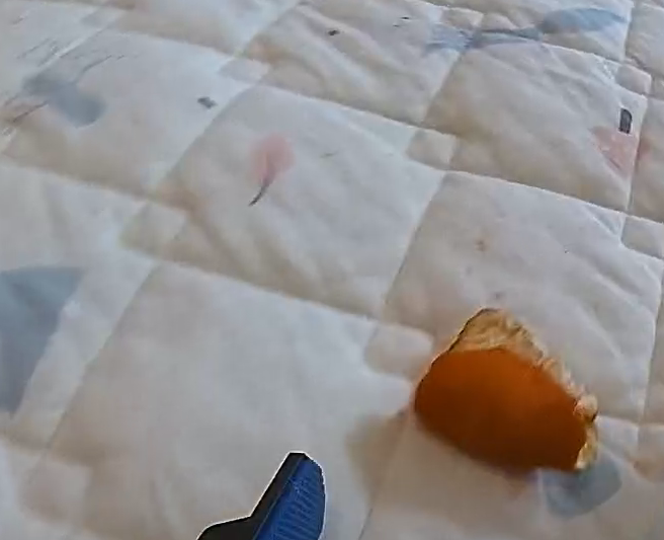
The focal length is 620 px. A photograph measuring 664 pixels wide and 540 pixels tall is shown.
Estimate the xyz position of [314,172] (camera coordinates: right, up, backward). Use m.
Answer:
(-0.006, 0.030, -0.196)

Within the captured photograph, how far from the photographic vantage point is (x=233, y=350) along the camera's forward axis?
0.517 ft

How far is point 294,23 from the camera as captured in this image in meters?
0.24

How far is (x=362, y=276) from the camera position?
0.577 ft

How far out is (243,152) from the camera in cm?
19.9

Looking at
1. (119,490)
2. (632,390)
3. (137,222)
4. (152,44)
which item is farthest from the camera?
(152,44)

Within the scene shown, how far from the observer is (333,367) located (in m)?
0.16

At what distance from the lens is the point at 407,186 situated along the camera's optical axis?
0.20 m

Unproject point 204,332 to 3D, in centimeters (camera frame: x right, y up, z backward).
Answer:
(-3.3, -1.6, -16.0)

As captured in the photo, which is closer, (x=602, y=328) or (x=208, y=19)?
(x=602, y=328)

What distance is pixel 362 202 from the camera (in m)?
0.19

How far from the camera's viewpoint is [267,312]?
0.17 meters

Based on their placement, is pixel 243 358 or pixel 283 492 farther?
pixel 243 358

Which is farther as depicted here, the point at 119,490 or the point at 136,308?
the point at 136,308

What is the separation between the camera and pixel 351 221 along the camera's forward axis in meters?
0.19

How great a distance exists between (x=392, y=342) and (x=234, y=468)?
54 millimetres

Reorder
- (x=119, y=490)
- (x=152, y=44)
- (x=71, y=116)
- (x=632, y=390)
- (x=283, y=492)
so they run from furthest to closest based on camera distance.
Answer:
(x=152, y=44)
(x=71, y=116)
(x=632, y=390)
(x=119, y=490)
(x=283, y=492)

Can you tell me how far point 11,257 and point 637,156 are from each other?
212 millimetres

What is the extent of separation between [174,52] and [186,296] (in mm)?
112

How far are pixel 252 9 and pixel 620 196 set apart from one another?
0.552ft

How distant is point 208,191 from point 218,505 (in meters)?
0.09

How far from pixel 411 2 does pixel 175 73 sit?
0.11 meters

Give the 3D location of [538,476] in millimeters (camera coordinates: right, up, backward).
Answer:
(49, -51, -141)
